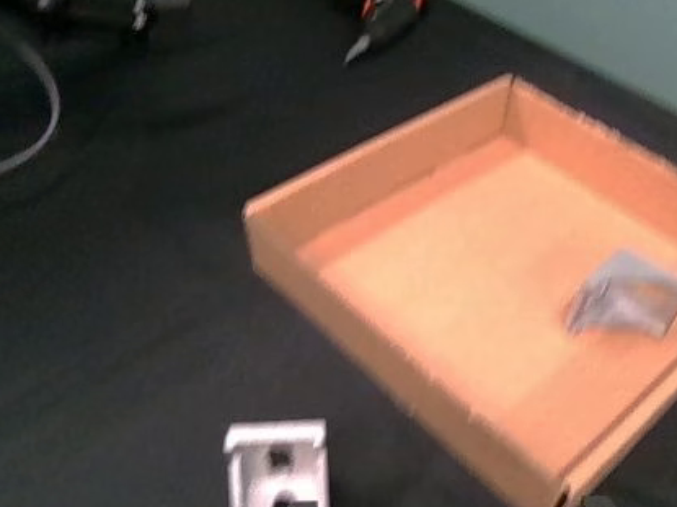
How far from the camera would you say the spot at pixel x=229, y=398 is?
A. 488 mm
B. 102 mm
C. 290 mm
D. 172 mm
C
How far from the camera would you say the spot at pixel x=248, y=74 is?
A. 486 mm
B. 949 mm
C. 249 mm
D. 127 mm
A
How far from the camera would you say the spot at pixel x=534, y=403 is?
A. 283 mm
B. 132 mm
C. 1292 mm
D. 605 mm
A
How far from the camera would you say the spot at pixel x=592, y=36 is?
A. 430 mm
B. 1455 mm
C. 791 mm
C
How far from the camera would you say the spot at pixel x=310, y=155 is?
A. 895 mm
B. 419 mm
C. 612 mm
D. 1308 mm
B
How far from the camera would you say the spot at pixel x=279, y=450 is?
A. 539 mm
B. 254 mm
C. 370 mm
B
